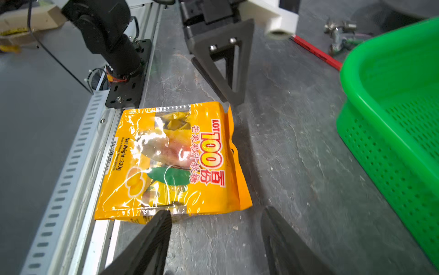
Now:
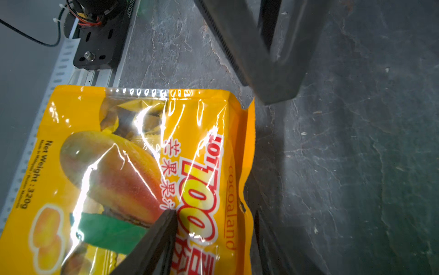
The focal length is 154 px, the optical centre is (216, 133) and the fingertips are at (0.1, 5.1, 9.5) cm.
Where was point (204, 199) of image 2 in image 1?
[214, 146]
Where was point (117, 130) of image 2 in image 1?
[163, 127]
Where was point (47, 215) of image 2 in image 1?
[133, 171]
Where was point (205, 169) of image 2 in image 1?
[213, 134]
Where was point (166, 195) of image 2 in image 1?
[193, 150]
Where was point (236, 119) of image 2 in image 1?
[223, 115]
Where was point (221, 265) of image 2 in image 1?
[227, 171]
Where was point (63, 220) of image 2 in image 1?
[142, 172]
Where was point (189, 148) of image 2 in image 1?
[203, 127]
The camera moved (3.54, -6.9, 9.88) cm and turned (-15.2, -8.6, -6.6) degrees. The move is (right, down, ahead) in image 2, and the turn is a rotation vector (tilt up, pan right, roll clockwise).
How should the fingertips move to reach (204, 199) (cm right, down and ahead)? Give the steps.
In image 1: (214, 146)
Lens distortion: small
With the camera's turn undone = (214, 146) rotated by (15.2, 8.6, 6.6) degrees = (238, 106)
Parallax in y = 106 − 199 = -93 px
Pixels from centre = 106 − 133 = -27 px
Depth = (focal length × move down − pixels from centre × move ahead) / parallax = (154 × (-6.9) − (-27) × 9.88) / (-93) = (-1062.6 − (-266.76)) / (-93) = -795.84 / (-93) = 8.6 cm
Right of the camera ≈ -0.7 cm
Down from the camera ≈ 3.4 cm
From the fingertips = (right, down, depth) − fingertips = (-0.7, 3.4, 8.6) − (0.1, 5.1, 9.5) = (-0.8, -1.7, -0.9) cm
Would the fingertips close on that exact spot? no
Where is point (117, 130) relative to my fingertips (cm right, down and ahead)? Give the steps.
In image 1: (163, 127)
Lens distortion: small
With the camera's turn undone = (163, 127) rotated by (15.2, 8.6, 6.6) degrees = (189, 81)
Parallax in x = 189 − 117 = 72 px
Pixels from centre = 189 − 216 = -27 px
Depth = (focal length × move right − pixels from centre × move ahead) / parallax = (154 × 3.54 − (-27) × 9.88) / 72 = (545.16 − (-266.76)) / 72 = 811.92 / 72 = 11.3 cm
Right of the camera = (x − centre x) × depth / focal length = (117 − 216) × 11.3 / 154 = -7.3 cm
Down from the camera = (y − centre y) × depth / focal length = (130 − 133) × 11.3 / 154 = -0.2 cm
From the fingertips = (right, down, depth) − fingertips = (-7.3, -0.2, 11.3) − (0.1, 5.1, 9.5) = (-7.4, -5.3, 1.8) cm
Would the fingertips close on that exact spot? no
